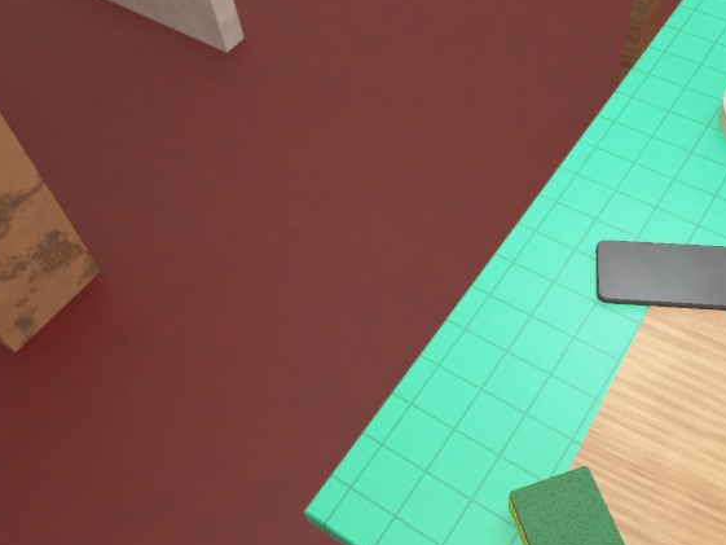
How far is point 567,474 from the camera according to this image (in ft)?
2.247

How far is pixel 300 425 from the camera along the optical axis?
1.763 m

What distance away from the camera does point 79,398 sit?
6.115 feet

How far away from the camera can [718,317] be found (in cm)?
78.8

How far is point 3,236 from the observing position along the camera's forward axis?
5.806ft

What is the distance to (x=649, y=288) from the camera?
2.655 ft

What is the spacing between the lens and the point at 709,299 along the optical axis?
794 millimetres

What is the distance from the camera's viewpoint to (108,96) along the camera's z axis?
243.1cm
